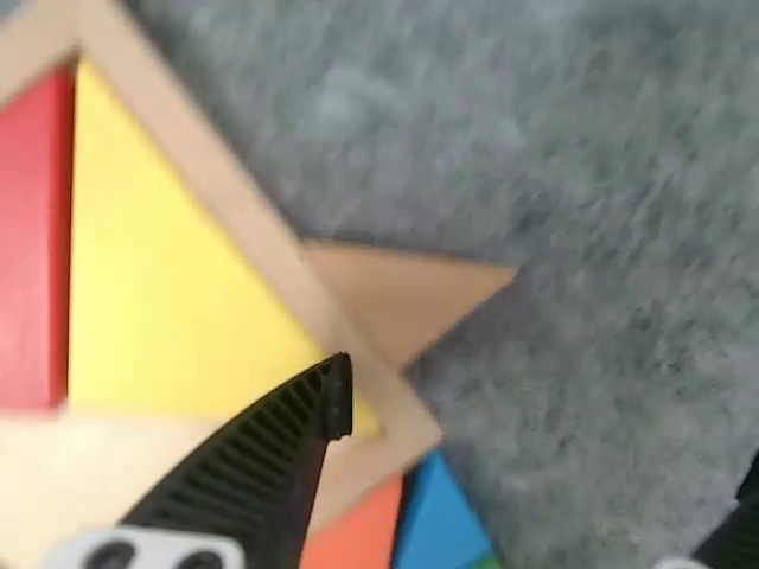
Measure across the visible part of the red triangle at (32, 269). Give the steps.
Actual size ≈ 6.8 cm
Endpoints: (28, 408), (38, 82)
Size in the image = √((38 − 28)² + (408 − 82)²) = 326 px
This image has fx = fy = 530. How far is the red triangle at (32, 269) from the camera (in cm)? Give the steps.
Depth = focal length × actual size / size in the image = 530 × 6.8 / 326 = 11.1 cm
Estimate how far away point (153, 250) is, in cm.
11.2
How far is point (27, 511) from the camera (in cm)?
12.9
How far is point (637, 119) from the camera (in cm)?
12.0
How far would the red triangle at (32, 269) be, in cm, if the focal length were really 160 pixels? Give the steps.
Depth = focal length × actual size / size in the image = 160 × 6.8 / 326 = 3.3 cm
